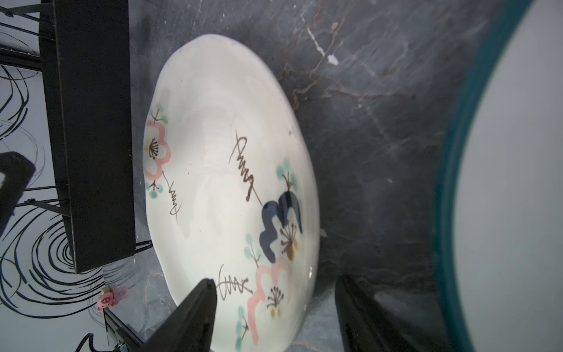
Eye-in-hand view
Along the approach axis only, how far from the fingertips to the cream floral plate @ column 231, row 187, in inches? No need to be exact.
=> about 2 inches
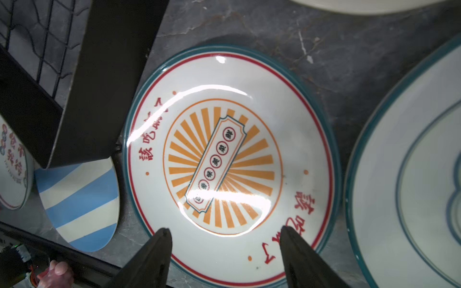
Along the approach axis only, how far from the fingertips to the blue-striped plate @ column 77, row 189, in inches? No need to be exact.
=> about 5 inches
